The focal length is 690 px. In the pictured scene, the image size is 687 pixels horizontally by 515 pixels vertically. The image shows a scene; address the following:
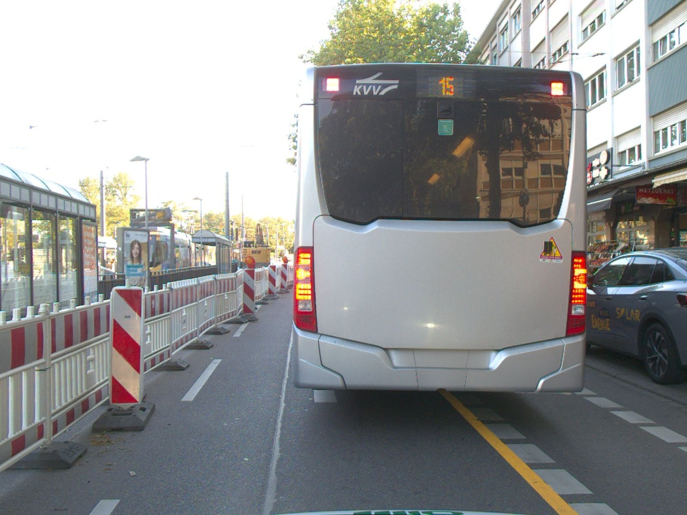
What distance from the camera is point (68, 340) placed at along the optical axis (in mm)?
6288

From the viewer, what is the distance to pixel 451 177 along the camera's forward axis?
5.75 metres

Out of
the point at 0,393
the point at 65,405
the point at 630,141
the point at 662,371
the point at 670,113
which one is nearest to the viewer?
the point at 0,393

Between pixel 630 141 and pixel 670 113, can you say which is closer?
pixel 670 113

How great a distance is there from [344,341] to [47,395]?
2.24 m

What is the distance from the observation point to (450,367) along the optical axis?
18.6 ft

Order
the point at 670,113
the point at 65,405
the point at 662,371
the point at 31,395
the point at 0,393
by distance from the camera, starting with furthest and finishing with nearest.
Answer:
the point at 670,113, the point at 662,371, the point at 65,405, the point at 31,395, the point at 0,393

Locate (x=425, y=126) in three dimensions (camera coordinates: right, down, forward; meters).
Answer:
(0.66, -1.01, 5.61)

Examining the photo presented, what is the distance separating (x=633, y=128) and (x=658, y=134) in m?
2.05

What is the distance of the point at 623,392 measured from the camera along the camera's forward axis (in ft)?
26.2

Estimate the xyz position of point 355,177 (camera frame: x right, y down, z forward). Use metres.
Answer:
(0.10, -0.63, 5.71)

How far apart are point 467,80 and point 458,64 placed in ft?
0.55

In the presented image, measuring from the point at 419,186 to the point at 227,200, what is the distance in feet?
177

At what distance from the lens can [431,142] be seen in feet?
18.5

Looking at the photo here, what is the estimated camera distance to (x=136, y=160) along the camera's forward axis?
23.4 metres

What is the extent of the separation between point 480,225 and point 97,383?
372 centimetres

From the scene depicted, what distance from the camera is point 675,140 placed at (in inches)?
828

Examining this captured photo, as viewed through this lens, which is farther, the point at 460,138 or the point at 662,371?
the point at 662,371

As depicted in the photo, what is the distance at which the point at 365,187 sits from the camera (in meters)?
5.73

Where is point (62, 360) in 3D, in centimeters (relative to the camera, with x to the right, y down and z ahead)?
(-217, 76, 548)

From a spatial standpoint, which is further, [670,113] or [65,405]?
[670,113]

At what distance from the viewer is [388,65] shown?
578 centimetres

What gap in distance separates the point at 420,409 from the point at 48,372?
318cm
